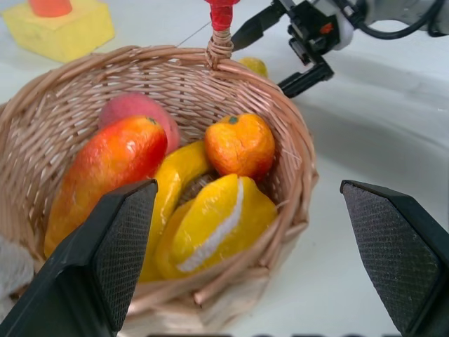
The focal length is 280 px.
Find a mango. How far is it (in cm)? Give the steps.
Position in the image: (104, 164)
Edges: (50, 212), (161, 126)
Apparent size = sqrt((161 - 50)**2 + (212 - 126)**2) = 140 px
Actual size ~ 9.5 cm
Depth = focal length * actual size / apparent size = 280 * 9.5 / 140 = 19.0 cm
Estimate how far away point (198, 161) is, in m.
0.229
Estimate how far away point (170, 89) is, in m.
0.246
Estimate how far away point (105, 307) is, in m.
0.065
